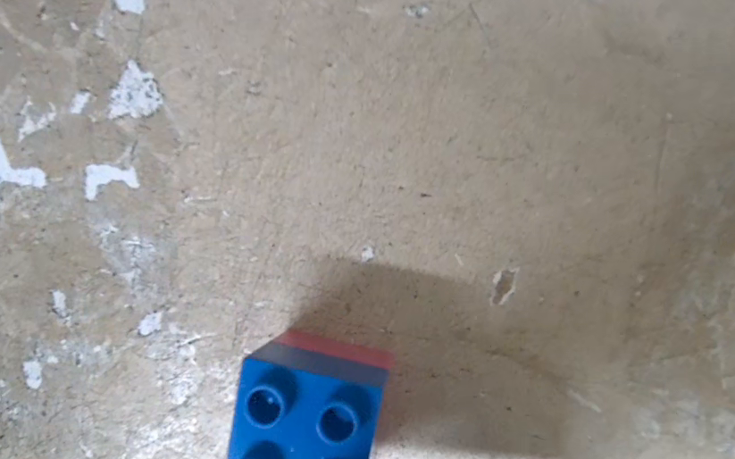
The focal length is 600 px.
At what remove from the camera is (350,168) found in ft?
0.55

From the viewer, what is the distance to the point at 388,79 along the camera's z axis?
0.544 feet

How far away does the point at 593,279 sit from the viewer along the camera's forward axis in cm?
15.9

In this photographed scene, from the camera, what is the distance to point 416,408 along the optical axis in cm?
16.4

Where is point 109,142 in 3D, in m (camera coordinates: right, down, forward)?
(-0.071, -0.021, 0.174)

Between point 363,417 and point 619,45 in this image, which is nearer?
point 363,417

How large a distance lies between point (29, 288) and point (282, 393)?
0.314 ft

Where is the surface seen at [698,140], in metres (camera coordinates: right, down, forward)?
(0.085, -0.020, 0.157)

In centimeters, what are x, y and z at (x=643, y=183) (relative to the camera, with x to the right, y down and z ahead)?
(7.2, -1.0, 15.8)

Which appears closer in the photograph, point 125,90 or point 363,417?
point 363,417

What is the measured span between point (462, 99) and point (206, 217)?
75 millimetres

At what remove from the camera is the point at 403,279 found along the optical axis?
0.541 ft

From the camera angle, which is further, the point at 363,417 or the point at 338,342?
the point at 338,342

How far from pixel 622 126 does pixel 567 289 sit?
4.1 centimetres

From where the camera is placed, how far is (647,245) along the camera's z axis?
15.8 cm

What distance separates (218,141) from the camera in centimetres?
17.1

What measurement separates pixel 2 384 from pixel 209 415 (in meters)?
0.06

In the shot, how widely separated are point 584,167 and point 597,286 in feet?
0.10

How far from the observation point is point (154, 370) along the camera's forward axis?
0.17m

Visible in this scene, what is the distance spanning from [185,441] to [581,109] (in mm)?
139

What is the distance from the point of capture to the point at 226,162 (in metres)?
0.17
